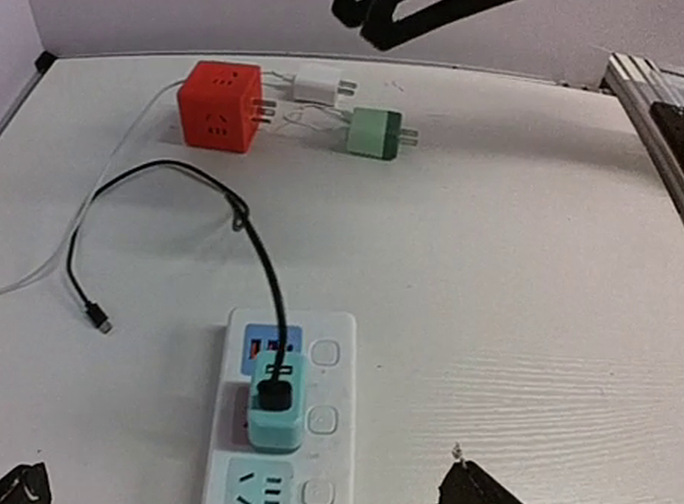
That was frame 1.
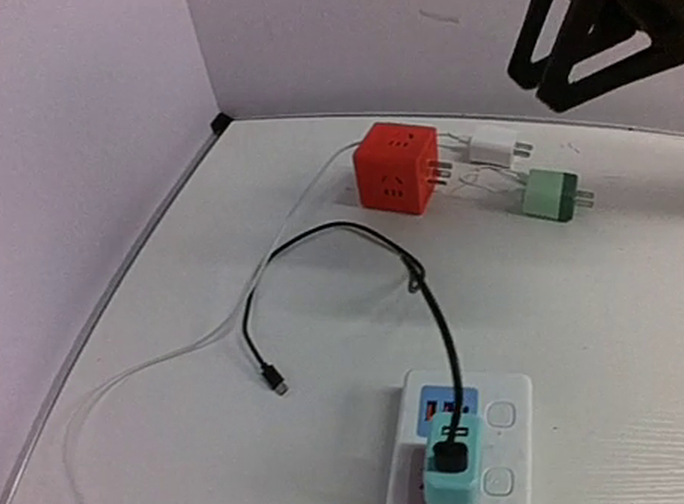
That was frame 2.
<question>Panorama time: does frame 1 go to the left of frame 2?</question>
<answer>no</answer>
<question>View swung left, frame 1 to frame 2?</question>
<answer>yes</answer>
